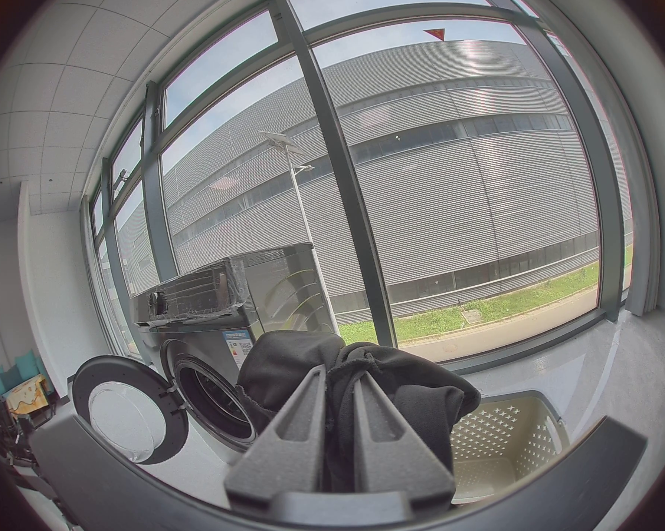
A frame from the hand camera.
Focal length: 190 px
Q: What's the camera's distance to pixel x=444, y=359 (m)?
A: approx. 0.857 m
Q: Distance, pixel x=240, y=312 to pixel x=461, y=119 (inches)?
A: approx. 42.9 in
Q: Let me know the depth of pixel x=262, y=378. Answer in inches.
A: approx. 4.1 in
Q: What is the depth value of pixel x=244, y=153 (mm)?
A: approx. 976 mm
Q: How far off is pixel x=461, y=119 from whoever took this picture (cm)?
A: approx. 63.0 cm
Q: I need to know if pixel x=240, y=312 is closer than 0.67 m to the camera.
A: yes
